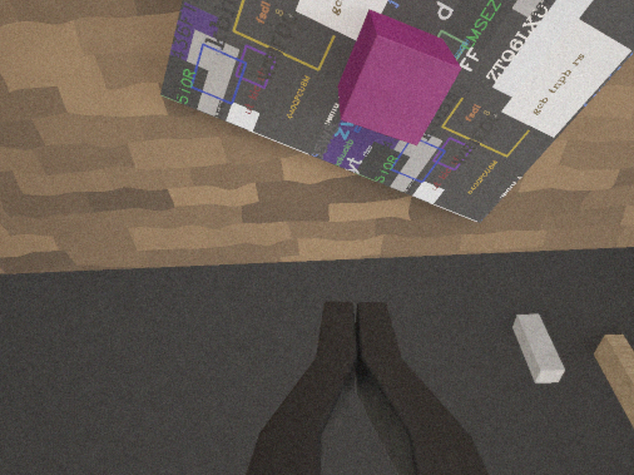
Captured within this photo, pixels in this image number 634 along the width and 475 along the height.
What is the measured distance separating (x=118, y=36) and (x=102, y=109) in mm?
48

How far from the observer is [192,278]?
5.238 feet

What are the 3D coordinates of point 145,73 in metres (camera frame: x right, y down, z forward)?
(-0.099, -0.095, 0.258)

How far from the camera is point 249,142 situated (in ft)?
0.941

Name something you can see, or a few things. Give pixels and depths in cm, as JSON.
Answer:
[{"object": "cube", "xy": [395, 78], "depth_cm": 20.4}, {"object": "book", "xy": [478, 124], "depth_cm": 26.5}]

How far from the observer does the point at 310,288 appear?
1629mm

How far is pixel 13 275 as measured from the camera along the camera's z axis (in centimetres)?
158.7

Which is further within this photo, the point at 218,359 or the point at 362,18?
the point at 218,359

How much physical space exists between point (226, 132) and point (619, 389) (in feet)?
6.537

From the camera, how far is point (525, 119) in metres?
0.263

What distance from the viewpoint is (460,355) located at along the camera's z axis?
1.900 meters

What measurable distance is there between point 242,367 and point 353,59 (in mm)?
1898

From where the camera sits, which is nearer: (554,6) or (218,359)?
(554,6)

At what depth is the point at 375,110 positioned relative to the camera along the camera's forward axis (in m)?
0.215

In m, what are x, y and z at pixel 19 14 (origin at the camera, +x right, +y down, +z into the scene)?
(-0.159, -0.119, 0.237)

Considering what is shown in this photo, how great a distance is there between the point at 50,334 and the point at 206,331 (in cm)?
63.7

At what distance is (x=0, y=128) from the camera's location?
0.281 meters

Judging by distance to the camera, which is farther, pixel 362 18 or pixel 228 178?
pixel 228 178
